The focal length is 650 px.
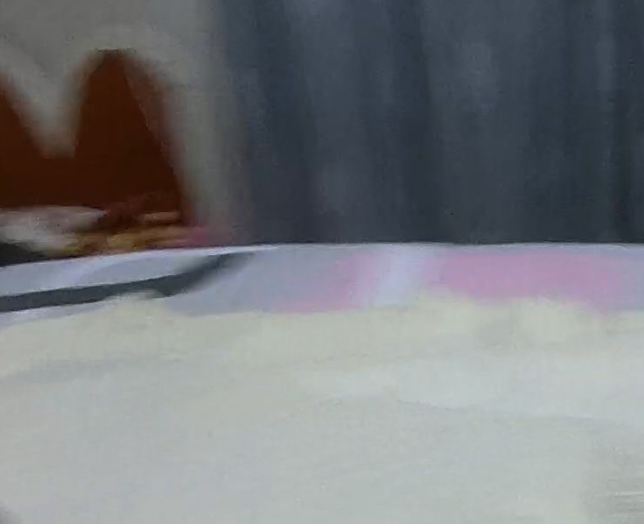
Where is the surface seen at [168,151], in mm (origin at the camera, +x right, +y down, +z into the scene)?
(-324, -240, 1337)

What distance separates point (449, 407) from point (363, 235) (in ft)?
3.304

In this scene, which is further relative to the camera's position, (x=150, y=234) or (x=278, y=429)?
(x=150, y=234)

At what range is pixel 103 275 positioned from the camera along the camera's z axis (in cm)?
40.8

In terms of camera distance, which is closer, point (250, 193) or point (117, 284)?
point (117, 284)

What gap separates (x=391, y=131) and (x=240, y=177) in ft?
1.064

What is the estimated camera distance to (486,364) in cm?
23.3

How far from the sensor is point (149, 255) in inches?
16.82

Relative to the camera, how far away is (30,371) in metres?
0.299

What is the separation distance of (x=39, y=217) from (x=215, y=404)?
114.6cm

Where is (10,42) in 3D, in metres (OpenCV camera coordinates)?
(-0.761, -0.562, 1.400)

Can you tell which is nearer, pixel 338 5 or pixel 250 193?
pixel 338 5

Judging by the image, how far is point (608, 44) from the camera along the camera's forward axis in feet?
3.224

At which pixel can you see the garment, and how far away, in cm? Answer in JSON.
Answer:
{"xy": [295, 436], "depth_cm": 21.5}

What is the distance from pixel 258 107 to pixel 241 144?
0.085 metres

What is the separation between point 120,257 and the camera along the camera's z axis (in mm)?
434

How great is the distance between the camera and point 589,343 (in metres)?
0.233

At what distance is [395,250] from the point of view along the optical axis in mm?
356
